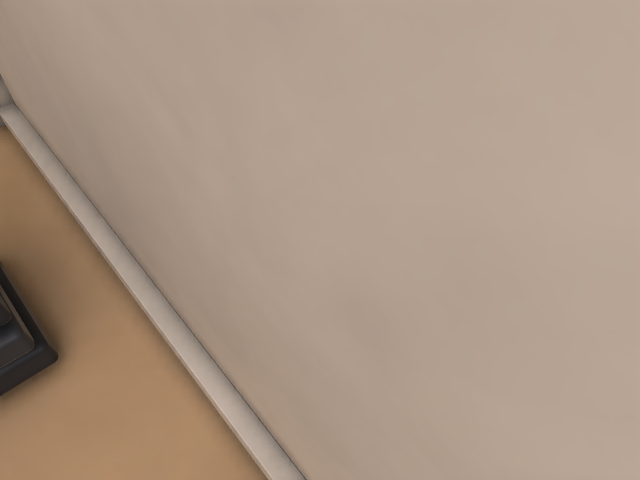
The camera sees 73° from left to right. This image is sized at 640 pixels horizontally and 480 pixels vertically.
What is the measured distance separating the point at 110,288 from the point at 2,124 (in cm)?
67.1

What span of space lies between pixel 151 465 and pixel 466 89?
948 mm

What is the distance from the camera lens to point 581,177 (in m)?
0.16

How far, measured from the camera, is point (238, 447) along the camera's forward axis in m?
0.91

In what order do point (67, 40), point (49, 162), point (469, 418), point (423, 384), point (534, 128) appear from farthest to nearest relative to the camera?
point (49, 162) → point (67, 40) → point (423, 384) → point (469, 418) → point (534, 128)

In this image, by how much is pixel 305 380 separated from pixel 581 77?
45.9 centimetres

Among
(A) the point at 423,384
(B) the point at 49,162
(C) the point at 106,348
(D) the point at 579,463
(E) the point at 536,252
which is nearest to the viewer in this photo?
(E) the point at 536,252

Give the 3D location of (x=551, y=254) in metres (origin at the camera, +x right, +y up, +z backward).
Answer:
(0.097, -0.006, -0.183)

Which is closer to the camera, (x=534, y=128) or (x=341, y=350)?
(x=534, y=128)

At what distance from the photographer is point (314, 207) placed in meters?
0.31

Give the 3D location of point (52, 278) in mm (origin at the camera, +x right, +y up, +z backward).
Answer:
(-648, -93, -1056)

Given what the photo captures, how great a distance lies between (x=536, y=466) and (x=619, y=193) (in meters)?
0.20

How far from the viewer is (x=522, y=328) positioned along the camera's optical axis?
217 millimetres

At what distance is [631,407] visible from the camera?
19.2cm

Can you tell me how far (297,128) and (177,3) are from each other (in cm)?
13.3

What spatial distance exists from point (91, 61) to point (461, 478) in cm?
58.9

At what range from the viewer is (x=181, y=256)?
68.7 cm

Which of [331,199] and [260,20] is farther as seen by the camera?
[331,199]

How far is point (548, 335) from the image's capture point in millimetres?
207

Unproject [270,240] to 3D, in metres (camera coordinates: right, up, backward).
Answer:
(-0.045, 0.000, -0.395)

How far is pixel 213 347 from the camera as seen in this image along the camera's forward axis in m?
0.88

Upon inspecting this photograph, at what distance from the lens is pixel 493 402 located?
26.7 cm

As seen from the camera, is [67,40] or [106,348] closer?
[67,40]
